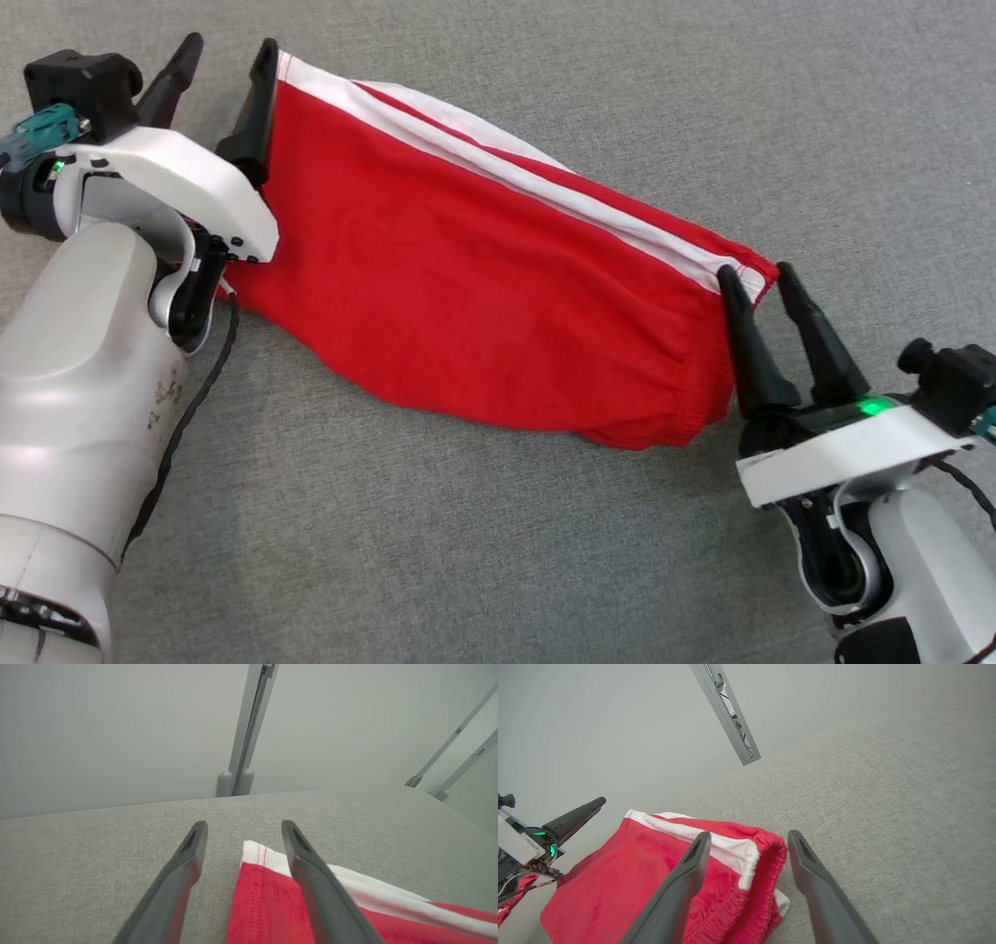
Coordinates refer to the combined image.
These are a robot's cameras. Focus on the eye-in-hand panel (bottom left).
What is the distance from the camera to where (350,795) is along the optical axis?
338 millimetres

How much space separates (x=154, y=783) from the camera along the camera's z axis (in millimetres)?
461

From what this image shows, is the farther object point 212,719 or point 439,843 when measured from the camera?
point 212,719

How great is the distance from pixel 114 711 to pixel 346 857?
0.43 meters

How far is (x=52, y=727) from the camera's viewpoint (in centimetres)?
30.0

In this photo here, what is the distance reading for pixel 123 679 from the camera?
302mm

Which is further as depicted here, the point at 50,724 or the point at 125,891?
the point at 50,724

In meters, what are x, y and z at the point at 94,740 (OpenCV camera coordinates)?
(-0.293, -0.136, 0.345)

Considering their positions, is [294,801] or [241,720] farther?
[241,720]

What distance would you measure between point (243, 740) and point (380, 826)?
0.37m

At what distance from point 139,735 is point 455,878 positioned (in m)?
0.57

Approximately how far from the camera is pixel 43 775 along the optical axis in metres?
0.34

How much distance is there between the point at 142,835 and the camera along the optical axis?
6.27 inches

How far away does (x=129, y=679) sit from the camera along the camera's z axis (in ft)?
1.00

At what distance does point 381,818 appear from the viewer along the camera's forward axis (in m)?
0.30

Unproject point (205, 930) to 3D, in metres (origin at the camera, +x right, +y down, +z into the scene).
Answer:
(-0.028, 0.073, 0.116)

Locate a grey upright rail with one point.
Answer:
(243, 722)

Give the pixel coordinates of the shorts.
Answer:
[264,896]

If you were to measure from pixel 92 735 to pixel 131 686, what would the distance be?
117 mm
